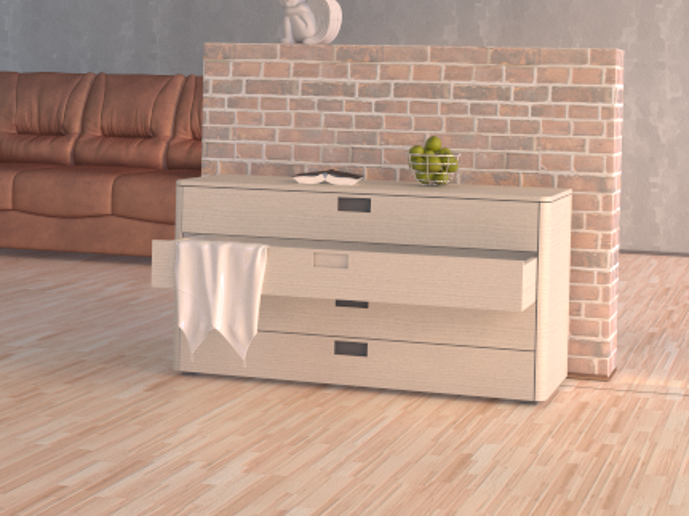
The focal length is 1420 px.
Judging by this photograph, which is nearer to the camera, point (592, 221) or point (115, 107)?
point (592, 221)

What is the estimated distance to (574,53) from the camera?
445 cm

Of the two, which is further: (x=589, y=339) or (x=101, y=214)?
(x=101, y=214)

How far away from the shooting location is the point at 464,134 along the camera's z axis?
4591 millimetres

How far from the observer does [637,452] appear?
3656 millimetres

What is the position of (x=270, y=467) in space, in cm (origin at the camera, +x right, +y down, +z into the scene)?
(-17, 50, 347)

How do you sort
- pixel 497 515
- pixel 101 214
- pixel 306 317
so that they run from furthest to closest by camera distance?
pixel 101 214 > pixel 306 317 > pixel 497 515

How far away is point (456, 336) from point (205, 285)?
0.75m

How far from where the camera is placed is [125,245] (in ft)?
23.4

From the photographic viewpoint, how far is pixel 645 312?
595 centimetres

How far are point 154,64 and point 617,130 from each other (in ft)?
16.1

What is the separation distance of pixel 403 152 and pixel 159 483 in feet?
4.96

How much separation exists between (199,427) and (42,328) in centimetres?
165

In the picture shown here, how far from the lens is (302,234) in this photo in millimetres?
4314

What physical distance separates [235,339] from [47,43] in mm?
5416

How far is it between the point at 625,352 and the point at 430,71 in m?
1.26

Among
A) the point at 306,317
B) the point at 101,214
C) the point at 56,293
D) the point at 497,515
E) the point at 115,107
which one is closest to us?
the point at 497,515

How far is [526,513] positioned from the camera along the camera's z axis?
3.13 m

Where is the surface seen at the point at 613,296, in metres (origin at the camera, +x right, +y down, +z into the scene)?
(0.87, 0.12, 4.57)

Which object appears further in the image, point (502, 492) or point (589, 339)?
point (589, 339)

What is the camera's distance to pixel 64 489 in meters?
3.26

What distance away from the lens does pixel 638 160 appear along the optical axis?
8019 millimetres

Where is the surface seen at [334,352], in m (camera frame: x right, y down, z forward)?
(-0.03, 0.28, 4.35)
